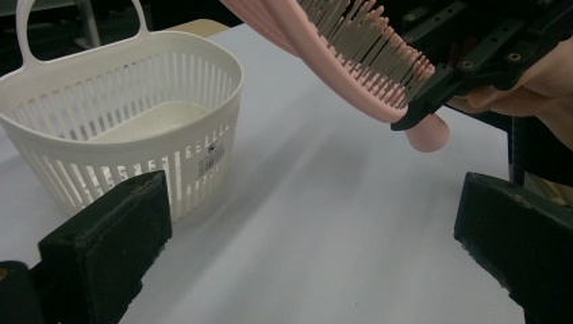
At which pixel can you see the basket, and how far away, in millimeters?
[127,127], 263 millimeters

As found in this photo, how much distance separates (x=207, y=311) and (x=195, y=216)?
0.078 m

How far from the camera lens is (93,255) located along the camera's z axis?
0.184 ft

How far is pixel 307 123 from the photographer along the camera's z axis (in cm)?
37.8

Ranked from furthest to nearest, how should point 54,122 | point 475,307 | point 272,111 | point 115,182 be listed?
point 272,111
point 475,307
point 54,122
point 115,182

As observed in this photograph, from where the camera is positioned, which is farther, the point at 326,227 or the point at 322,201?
the point at 322,201

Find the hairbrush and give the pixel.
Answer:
(352, 54)

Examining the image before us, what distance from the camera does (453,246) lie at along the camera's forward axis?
283mm

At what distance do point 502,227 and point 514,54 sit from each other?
0.136 m

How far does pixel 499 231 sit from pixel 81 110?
0.876 feet

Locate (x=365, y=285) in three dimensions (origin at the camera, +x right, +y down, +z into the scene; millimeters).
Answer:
(64, 100, 237)

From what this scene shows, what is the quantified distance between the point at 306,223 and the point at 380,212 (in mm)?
81

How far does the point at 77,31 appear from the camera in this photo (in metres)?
1.694

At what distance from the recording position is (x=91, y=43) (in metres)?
1.562

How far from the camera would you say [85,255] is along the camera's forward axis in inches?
2.15

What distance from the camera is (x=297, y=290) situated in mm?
223

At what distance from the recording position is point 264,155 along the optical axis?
0.320 meters

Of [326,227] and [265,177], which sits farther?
[265,177]

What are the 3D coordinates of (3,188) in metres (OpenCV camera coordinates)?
(-0.226, 0.021, 0.233)
